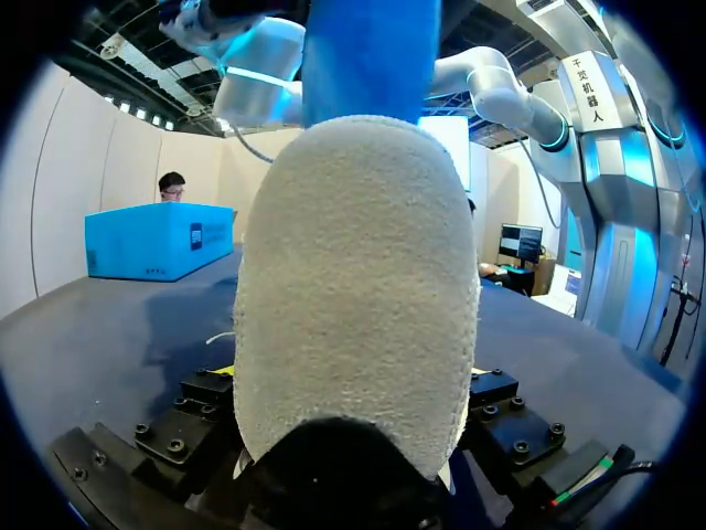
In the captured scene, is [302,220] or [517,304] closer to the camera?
[302,220]

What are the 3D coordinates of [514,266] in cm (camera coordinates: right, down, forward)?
(177.8, -4.2, 208.7)

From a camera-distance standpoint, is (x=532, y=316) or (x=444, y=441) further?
(x=532, y=316)

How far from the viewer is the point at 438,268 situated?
0.048 meters

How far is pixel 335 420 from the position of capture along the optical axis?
0.133 feet

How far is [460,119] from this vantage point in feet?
4.676

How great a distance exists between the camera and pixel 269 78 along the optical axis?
0.680 ft

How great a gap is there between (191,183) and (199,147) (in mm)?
441

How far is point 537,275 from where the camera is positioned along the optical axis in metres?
1.984

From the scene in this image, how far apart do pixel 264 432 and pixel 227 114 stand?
0.343 metres

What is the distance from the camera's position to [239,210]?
2.332 meters

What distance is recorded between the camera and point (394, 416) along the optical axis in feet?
0.137

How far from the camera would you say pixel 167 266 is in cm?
31.5

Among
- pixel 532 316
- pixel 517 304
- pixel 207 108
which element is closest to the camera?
pixel 532 316

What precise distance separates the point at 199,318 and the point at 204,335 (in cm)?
4.2

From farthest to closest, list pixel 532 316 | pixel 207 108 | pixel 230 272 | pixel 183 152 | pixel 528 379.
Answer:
pixel 207 108 → pixel 183 152 → pixel 230 272 → pixel 532 316 → pixel 528 379

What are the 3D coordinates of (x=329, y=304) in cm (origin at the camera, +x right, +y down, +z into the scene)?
(-0.4, 0.7, 4.6)

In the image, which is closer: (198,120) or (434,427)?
(434,427)

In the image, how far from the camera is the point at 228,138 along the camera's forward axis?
2174 millimetres

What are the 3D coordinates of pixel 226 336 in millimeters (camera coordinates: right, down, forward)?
(-116, 61, 190)

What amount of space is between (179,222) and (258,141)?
2395 mm

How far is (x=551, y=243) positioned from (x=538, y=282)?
65.3 cm

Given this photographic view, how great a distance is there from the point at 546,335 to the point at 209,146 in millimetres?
3036
